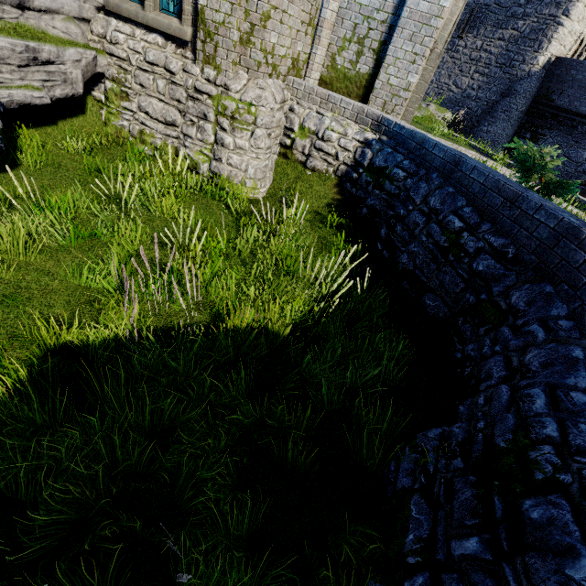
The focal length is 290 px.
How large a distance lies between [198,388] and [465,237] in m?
4.54

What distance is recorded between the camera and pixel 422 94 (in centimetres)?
1159

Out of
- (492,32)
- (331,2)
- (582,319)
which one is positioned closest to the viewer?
(582,319)

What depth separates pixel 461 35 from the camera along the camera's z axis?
22938mm

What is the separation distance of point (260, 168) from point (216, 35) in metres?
2.76

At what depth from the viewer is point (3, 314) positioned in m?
3.54

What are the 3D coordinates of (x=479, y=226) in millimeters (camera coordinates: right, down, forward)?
(2983, -1063, 4691)

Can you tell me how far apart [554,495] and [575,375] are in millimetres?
1256

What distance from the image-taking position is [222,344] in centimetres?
391

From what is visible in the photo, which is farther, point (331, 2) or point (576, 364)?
point (331, 2)

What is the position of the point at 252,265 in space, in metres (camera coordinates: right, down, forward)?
(-0.77, -0.53, 5.57)

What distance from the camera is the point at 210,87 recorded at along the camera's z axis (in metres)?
6.73

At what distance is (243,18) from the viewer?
240 inches

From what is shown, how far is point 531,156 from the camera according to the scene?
5.20 meters

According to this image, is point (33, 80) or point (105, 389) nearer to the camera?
point (105, 389)

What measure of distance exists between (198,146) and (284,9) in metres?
3.44

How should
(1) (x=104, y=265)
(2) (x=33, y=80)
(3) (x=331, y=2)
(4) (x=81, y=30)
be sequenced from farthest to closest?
(3) (x=331, y=2) → (4) (x=81, y=30) → (2) (x=33, y=80) → (1) (x=104, y=265)

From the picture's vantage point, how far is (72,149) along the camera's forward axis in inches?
267

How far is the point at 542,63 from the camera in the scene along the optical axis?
20.2m

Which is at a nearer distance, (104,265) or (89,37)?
(104,265)

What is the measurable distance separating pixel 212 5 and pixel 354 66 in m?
4.08

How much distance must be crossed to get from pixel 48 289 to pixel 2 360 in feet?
4.53

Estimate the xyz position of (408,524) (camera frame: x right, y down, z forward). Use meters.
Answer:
(1.00, 2.01, 2.54)
